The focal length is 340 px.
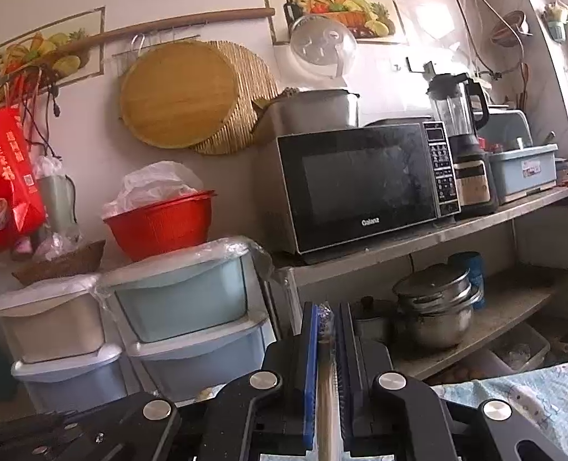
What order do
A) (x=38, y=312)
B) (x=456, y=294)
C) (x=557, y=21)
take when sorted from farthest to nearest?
1. (x=557, y=21)
2. (x=456, y=294)
3. (x=38, y=312)

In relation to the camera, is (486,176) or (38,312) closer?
(38,312)

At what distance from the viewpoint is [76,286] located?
641 mm

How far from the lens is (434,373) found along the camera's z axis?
829 millimetres

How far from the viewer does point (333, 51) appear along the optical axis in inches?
41.59

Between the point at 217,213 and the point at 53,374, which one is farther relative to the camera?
the point at 217,213

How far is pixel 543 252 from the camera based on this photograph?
1.17m

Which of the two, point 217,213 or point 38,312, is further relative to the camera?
point 217,213

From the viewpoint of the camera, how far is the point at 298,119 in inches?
28.87

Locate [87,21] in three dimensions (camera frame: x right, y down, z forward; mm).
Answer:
(-730, -731, 900)

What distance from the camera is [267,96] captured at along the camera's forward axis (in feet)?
3.42

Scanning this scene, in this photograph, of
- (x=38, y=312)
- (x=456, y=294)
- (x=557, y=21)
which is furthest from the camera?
(x=557, y=21)

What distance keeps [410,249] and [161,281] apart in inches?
21.72

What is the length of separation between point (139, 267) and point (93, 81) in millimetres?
704

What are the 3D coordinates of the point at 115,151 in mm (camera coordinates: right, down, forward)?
(-529, -240, 949)

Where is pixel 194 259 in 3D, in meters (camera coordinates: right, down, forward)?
(-0.181, 0.057, 0.667)

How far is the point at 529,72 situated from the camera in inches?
47.80

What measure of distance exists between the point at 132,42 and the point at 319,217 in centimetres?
87.1

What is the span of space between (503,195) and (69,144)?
1.41 metres

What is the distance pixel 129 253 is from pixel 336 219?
1.608 ft

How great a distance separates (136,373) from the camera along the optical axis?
721 millimetres

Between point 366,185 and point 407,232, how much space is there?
16.6 cm

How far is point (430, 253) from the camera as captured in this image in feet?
3.98
